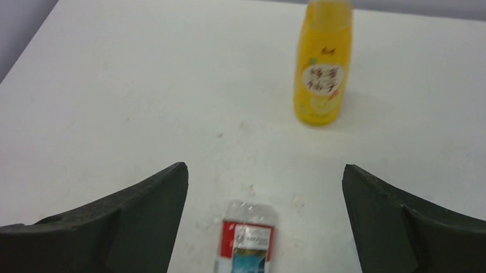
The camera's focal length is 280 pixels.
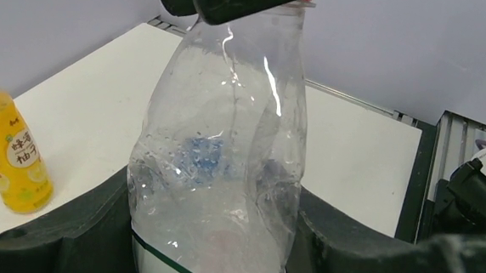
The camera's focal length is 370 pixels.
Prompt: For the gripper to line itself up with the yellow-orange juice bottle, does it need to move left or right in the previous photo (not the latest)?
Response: Right

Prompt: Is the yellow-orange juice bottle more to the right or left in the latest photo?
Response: Left

